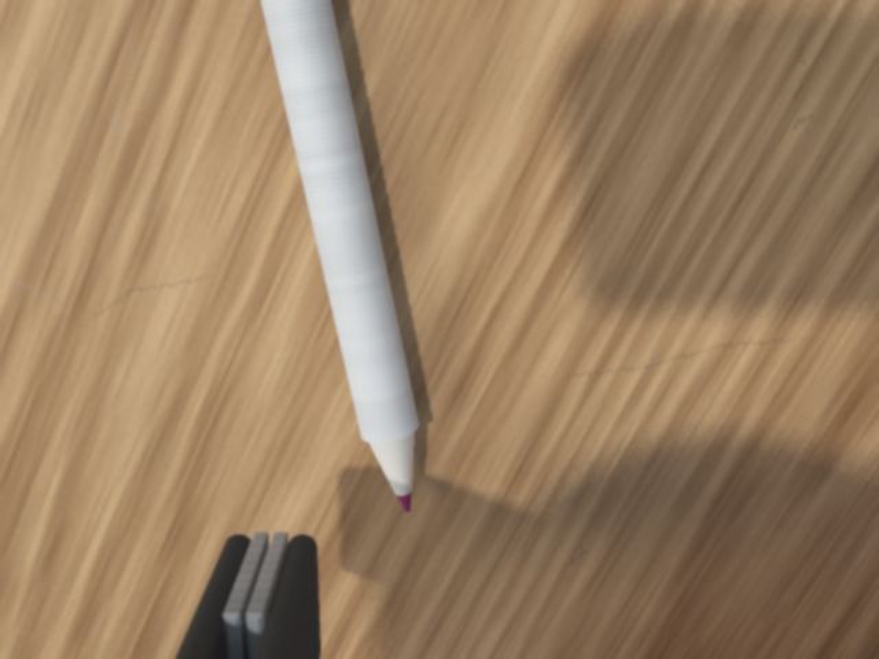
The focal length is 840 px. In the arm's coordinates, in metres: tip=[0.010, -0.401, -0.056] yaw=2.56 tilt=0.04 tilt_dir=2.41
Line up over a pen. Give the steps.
Pen: at (345, 229)
Going straight down, the gripper lands at: (298, 493)
Offset right in the image: about 0.009 m
Offset up in the image: about 0.042 m
Image right, in the arm's axes = (cos(yaw), sin(yaw)) = (cos(2.56), sin(2.56)) = (-0.836, 0.549)
Image up, in the arm's axes = (-sin(yaw), cos(yaw)) = (-0.549, -0.836)
Move = offset right * image right + offset up * image up = 0.009 * (-0.836, 0.549) + 0.042 * (-0.549, -0.836) = (-0.031, -0.030) m
Goal = tip + move = (0.010, -0.401) + (-0.031, -0.030) = (-0.021, -0.431) m
Distance to move = sqrt((-0.031)^2 + (-0.030)^2) = 0.043 m
Lined up before the move (within 0.02 m)? 0.043 >= 0.02, so no
